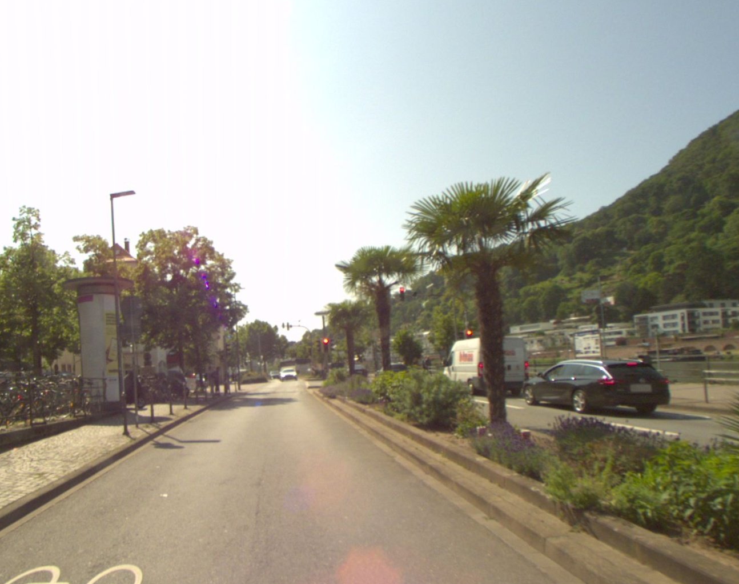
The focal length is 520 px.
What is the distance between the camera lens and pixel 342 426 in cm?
1363

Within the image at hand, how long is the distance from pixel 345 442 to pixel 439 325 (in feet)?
107

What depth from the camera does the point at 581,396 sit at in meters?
16.0

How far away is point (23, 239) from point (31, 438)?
16390 mm

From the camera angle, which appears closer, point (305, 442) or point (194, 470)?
point (194, 470)

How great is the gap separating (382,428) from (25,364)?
33.8 meters

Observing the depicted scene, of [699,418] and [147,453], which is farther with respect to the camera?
[699,418]

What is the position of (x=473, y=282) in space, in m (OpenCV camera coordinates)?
(1.40, -0.10, 8.36)

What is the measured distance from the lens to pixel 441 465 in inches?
291

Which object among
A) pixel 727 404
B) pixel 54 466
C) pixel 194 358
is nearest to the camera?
pixel 54 466

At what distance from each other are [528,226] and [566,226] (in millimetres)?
625

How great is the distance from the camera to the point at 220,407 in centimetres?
1953

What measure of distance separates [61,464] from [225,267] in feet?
68.4

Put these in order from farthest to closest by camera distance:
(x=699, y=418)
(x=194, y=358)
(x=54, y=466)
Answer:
(x=194, y=358)
(x=699, y=418)
(x=54, y=466)

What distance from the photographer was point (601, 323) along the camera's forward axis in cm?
2744

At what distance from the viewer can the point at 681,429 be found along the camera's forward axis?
1375 centimetres

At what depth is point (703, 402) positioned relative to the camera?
18.6 meters

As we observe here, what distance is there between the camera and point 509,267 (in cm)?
798

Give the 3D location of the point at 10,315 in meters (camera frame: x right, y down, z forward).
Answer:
(-16.42, 0.85, 20.83)

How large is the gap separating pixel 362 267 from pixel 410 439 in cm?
620

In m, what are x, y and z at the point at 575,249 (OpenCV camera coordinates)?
(2.54, -0.49, 7.82)

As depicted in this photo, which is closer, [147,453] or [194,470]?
[194,470]

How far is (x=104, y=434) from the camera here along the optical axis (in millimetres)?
10716
